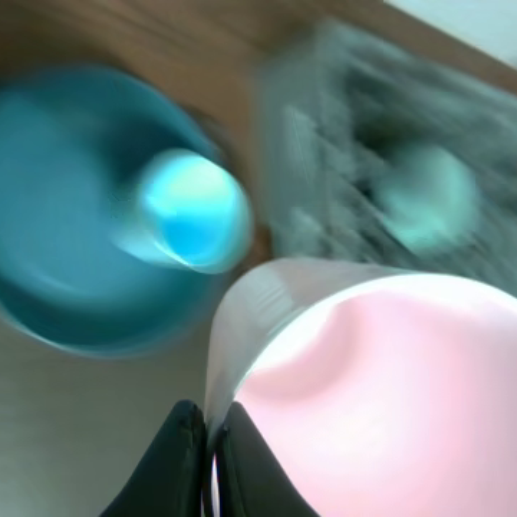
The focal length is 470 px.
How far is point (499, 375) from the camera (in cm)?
10.9
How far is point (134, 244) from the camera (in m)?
0.35
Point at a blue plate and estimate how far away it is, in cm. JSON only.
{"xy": [63, 131], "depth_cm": 36.0}
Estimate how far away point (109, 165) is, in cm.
38.1
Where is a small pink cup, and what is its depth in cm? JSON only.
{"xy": [405, 379], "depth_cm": 13.7}
